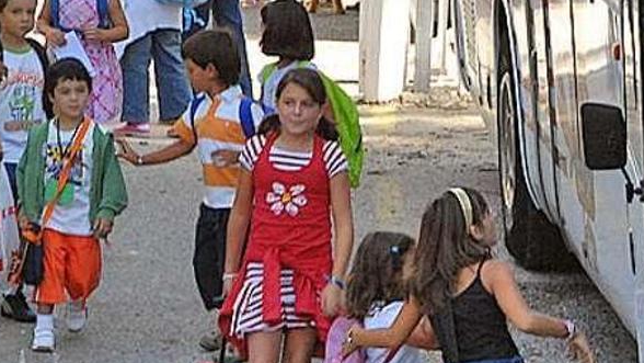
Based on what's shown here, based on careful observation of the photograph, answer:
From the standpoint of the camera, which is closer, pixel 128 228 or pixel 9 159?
pixel 9 159

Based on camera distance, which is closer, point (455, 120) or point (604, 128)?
point (604, 128)

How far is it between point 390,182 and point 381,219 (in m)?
2.24

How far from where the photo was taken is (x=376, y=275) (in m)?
12.4

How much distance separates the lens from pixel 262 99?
1580cm

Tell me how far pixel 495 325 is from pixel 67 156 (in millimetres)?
5407

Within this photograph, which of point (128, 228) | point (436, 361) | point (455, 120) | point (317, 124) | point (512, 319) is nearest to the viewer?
point (512, 319)

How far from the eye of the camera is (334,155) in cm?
1362

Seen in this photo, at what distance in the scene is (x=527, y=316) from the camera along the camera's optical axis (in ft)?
36.1

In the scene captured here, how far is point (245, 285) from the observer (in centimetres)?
1366

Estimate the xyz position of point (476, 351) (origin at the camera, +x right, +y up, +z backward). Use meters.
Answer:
(0.42, -0.46, -11.46)

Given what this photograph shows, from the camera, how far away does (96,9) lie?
2278cm

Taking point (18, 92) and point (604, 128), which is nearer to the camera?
point (604, 128)

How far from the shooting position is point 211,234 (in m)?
15.8

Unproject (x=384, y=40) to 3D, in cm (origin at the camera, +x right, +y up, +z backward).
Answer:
(43, 96, -2871)

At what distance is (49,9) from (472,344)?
1155 centimetres

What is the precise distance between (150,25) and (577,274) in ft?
20.3

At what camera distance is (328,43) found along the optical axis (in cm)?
3510

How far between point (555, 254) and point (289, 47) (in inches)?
200

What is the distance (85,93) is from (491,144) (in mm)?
10249

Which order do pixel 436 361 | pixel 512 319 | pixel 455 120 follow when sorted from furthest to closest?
pixel 455 120, pixel 436 361, pixel 512 319

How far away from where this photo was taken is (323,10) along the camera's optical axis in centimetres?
3910

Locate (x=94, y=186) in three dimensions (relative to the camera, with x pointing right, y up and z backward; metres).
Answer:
(-0.89, -0.02, -16.66)
